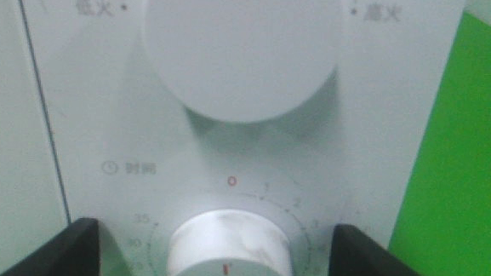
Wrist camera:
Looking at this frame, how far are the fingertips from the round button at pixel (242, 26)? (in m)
Around 0.069 m, I'd say.
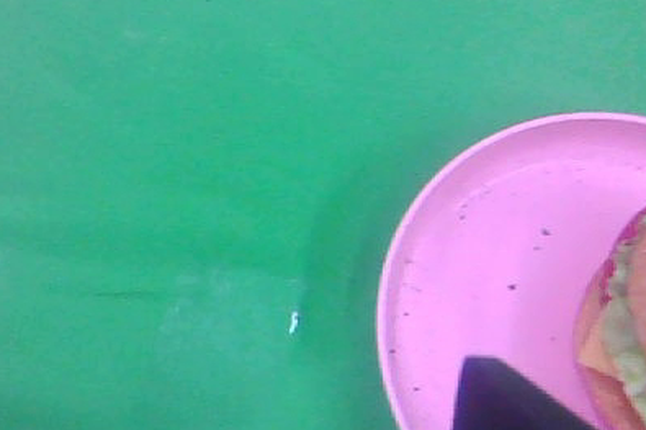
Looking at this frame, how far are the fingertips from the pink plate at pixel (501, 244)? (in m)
Around 0.294 m, I'd say.
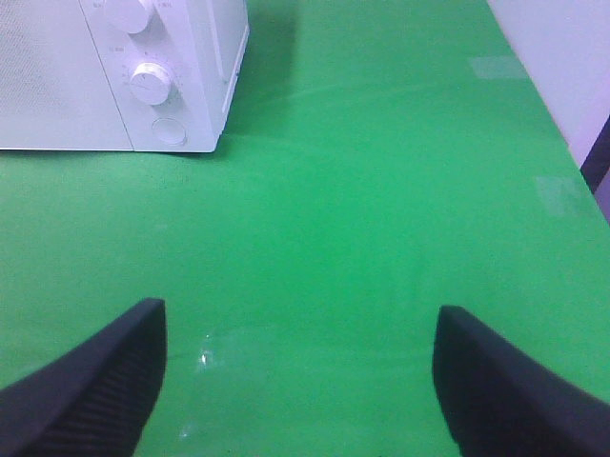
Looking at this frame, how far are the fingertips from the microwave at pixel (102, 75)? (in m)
Around 0.425 m, I'd say.
